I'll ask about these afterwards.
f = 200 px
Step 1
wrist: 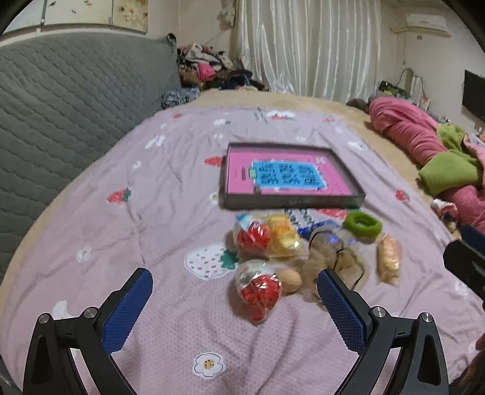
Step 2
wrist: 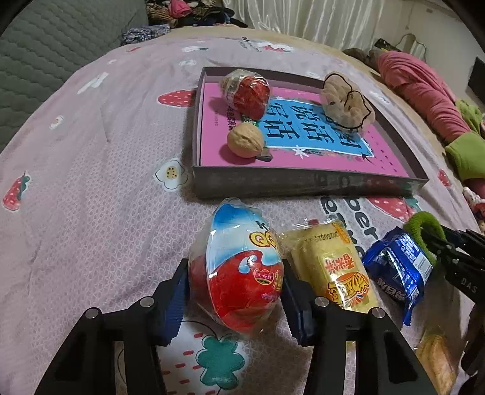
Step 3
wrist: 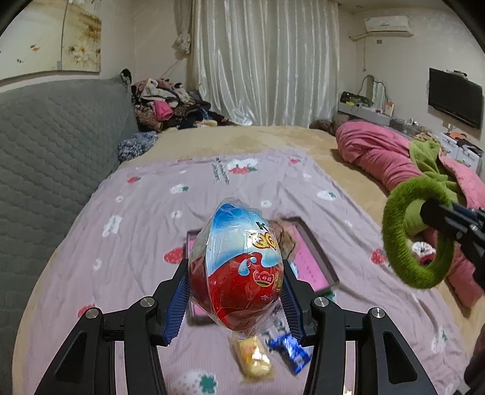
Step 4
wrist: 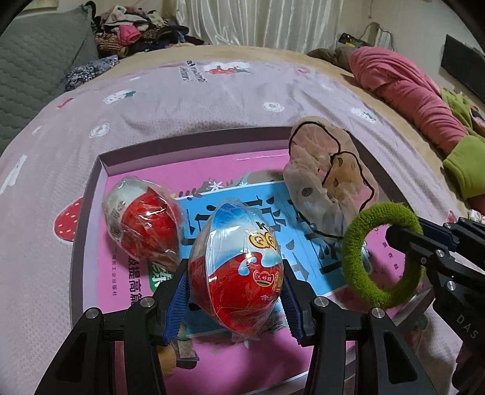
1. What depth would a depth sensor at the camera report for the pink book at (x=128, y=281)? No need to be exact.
5 inches
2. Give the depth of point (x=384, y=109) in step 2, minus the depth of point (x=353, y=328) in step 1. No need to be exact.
11 inches
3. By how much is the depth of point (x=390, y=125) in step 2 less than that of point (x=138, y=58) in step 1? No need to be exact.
22 inches
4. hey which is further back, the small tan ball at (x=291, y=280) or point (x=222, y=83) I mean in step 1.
point (x=222, y=83)
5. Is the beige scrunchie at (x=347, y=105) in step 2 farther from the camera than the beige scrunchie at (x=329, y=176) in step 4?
yep
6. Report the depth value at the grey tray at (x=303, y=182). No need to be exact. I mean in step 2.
6 inches
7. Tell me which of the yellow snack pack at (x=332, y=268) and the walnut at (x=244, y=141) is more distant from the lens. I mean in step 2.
the walnut
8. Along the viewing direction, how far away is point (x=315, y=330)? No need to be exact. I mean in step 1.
7 inches
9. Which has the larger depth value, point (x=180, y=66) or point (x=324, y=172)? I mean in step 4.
point (x=180, y=66)
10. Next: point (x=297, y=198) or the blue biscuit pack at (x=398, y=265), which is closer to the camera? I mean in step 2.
the blue biscuit pack at (x=398, y=265)
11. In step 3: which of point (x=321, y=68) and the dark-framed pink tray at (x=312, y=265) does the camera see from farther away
point (x=321, y=68)
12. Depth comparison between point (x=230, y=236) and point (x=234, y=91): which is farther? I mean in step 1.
point (x=234, y=91)
